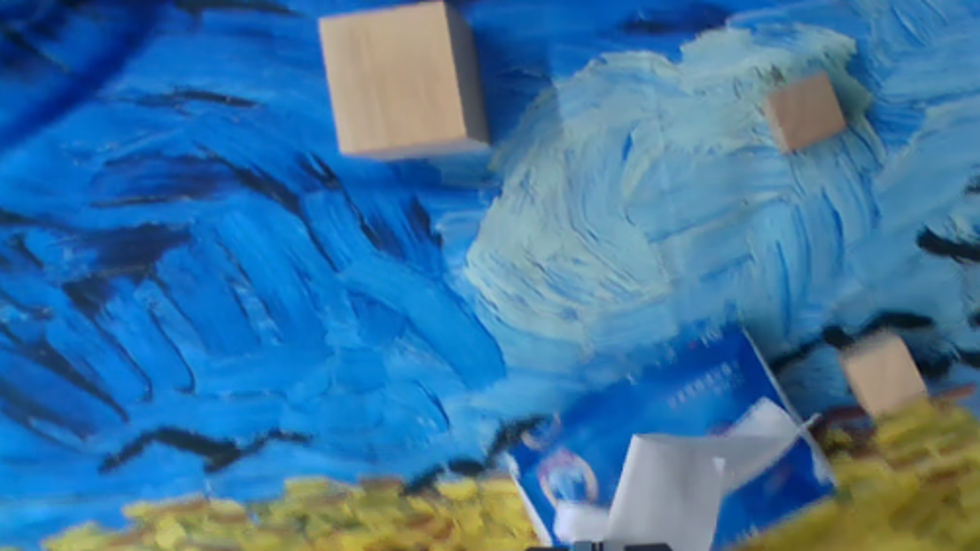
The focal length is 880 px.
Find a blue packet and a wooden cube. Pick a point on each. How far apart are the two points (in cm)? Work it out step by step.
Blue packet: pixel (688, 399), depth ≈ 42.5 cm
Wooden cube: pixel (805, 108), depth ≈ 42.5 cm
Gap across the image ≈ 15.1 cm
Depth gap = 42.5 − 42.5 = 0.0 cm
Straight-line distance = √(gap across the image² + depth gap²) = √(15.1² + 0.0²) = 15.1 cm
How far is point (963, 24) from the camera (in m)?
0.444
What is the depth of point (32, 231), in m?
0.469
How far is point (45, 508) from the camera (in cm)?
48.6
